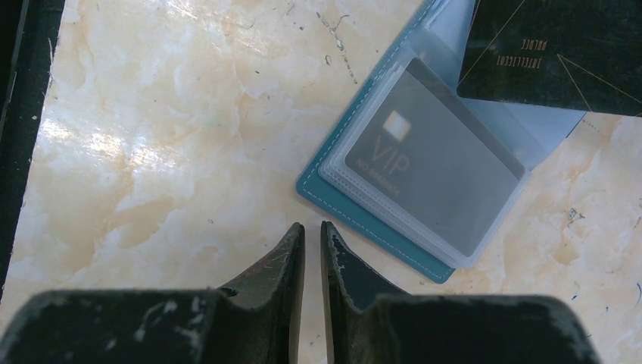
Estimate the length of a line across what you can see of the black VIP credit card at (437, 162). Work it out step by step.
True size ≈ 5.2 cm
Edges: (401, 207), (474, 117)
Apparent size = √((474 - 401)² + (207 - 117)²) = 116 px
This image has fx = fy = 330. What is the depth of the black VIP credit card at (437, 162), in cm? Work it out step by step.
Depth = focal length · true size / apparent size = 330 · 5.2 / 116 = 14.8 cm
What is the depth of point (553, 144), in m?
0.16
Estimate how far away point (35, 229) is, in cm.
13.0
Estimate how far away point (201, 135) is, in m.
0.13
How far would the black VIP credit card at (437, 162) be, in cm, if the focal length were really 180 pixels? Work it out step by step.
Depth = focal length · true size / apparent size = 180 · 5.2 / 116 = 8.1 cm
